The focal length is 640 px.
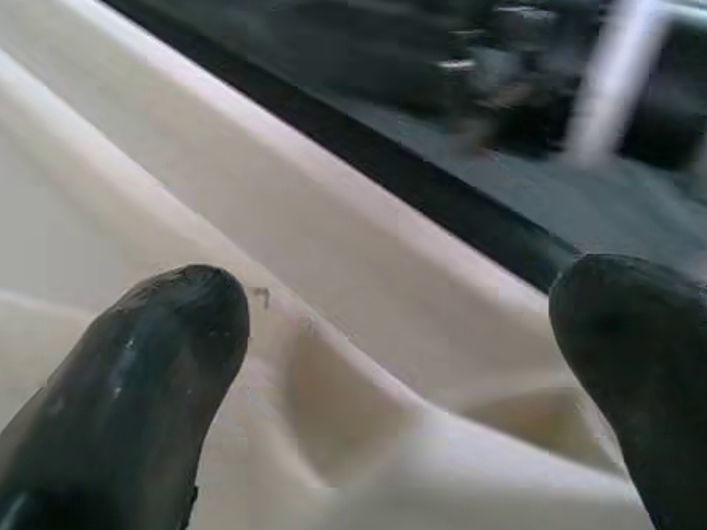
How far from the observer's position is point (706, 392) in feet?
0.221

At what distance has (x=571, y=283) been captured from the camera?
98mm

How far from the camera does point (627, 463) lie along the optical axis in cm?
8.2

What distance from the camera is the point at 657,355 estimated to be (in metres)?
0.074

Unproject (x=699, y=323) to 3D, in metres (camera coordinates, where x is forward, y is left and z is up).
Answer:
(0.070, -0.038, -0.007)

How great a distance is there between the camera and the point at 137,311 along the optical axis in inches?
2.90

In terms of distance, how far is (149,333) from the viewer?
70mm

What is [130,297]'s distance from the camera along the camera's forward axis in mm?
81

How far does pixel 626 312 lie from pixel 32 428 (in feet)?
0.225

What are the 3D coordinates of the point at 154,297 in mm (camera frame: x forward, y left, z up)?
(79, 25, -4)

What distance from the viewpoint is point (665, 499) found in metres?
0.073

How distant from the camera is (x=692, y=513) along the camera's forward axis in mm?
69

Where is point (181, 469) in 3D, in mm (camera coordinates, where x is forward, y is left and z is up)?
(75, 20, -24)
